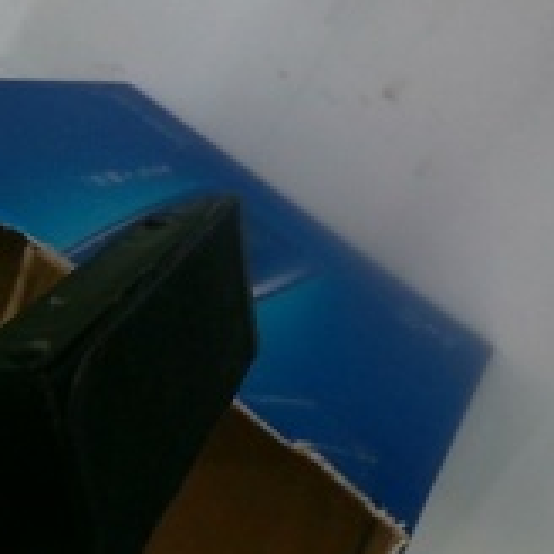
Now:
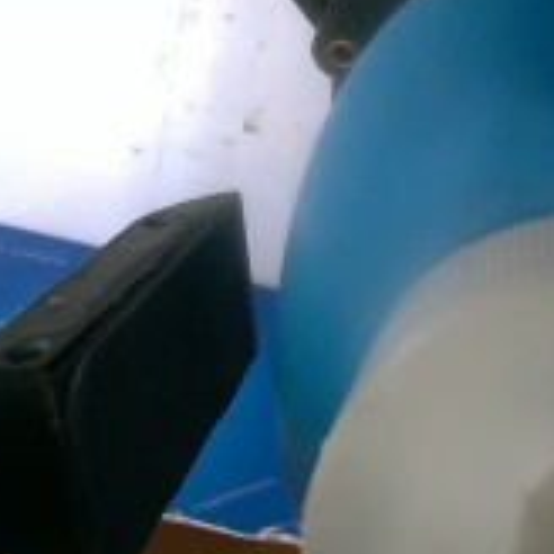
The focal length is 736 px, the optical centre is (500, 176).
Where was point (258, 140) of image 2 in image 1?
[392, 107]
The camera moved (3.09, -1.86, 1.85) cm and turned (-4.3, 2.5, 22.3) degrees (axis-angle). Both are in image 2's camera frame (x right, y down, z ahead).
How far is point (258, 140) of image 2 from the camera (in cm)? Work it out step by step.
Match in image 1: (392, 107)
Lens distortion: small
With the camera's turn undone = (392, 107) rotated by (4.3, -2.5, -22.3) degrees = (330, 105)
Shift in x = 330 - 258 = 72 px
Pixels from centre = 330 - 500 = -170 px
Depth = (focal length * move right - pixels from centre * move ahead) / shift = (736 * 3.09 - (-170) * 1.85) / 72 = (2274.24 - (-314.5)) / 72 = 2588.74 / 72 = 36.0 cm
